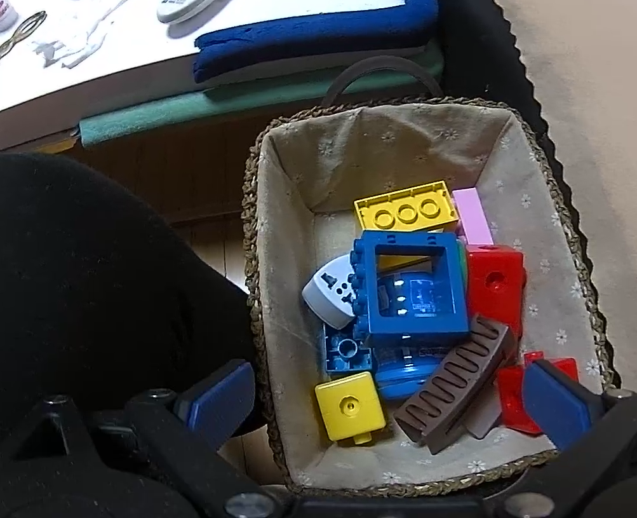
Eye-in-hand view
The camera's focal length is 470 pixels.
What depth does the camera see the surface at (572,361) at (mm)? 231
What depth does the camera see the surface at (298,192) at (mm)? 337
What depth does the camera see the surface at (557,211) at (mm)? 259
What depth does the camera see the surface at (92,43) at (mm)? 395
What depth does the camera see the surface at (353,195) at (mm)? 354
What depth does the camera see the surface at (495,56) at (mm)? 315
